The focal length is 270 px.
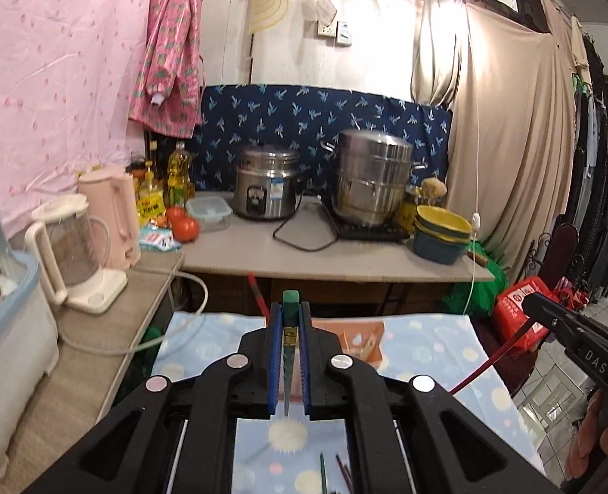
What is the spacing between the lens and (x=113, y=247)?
520mm

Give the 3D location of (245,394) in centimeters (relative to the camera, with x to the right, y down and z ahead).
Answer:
(-1.6, 4.2, 6.6)

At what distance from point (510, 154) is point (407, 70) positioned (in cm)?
66.9

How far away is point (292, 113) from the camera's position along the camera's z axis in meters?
1.04

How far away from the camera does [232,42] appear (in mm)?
940

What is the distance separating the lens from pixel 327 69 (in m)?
1.05

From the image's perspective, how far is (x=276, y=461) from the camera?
301 millimetres

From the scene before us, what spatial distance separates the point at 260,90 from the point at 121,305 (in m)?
0.97

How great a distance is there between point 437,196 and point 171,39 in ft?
4.06

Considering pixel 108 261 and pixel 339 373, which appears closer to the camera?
pixel 339 373

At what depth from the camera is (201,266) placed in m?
0.68

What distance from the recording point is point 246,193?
91.7 cm

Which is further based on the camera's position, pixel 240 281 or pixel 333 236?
pixel 333 236

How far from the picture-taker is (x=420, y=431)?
0.05 meters

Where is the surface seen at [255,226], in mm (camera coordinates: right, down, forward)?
(-172, -74, 939)

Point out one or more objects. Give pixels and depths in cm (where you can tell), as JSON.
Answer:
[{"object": "rice cooker", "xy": [265, 187], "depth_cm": 90.0}, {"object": "counter", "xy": [332, 258], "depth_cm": 80.6}, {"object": "green chopstick", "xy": [323, 482]}, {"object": "steamer pot", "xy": [373, 176], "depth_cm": 82.5}, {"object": "pink perforated basket", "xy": [360, 340], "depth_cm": 42.4}]

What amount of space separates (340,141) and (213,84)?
2.305 ft

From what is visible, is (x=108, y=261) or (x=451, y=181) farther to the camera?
(x=451, y=181)
